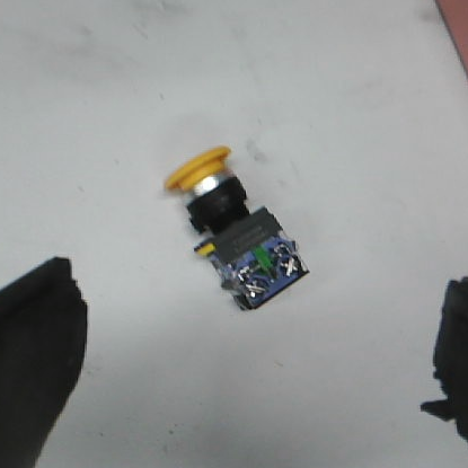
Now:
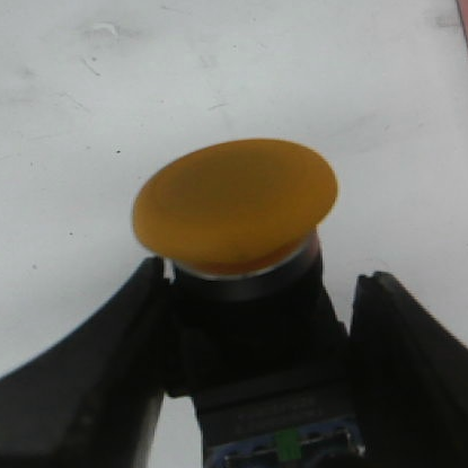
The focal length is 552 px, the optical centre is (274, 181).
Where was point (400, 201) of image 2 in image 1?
[409, 150]
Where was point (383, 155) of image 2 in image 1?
[391, 112]
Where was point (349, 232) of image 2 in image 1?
[367, 175]
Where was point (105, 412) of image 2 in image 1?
on the gripper
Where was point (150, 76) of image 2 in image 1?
[191, 41]
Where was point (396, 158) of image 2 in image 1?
[401, 116]
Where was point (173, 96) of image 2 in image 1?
[210, 57]
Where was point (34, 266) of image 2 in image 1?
[84, 191]
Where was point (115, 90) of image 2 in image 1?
[161, 50]
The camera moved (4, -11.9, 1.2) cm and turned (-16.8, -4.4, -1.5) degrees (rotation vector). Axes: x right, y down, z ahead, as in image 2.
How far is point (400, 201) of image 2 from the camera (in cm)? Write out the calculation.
Match in image 1: (409, 150)
Lens distortion: small
With the camera's turn undone = (409, 150) rotated by (16.8, 4.4, 1.5) degrees = (468, -18)
Parallax in y = -18 − 201 = -219 px
Pixels from centre = -18 − 181 = -199 px
Depth = (focal length × move down − pixels from centre × move ahead) / parallax = (552 × (-11.9) − (-199) × 1.2) / (-219) = (-6568.8 − (-238.8)) / (-219) = -6330 / (-219) = 28.9 cm
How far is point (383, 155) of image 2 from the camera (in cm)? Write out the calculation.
Match in image 1: (391, 112)
Lens distortion: small
With the camera's turn undone = (391, 112) rotated by (16.8, 4.4, 1.5) degrees = (453, -63)
Parallax in y = -63 − 155 = -218 px
Pixels from centre = -63 − 181 = -244 px
Depth = (focal length × move down − pixels from centre × move ahead) / parallax = (552 × (-11.9) − (-244) × 1.2) / (-218) = (-6568.8 − (-292.8)) / (-218) = -6276 / (-218) = 28.8 cm
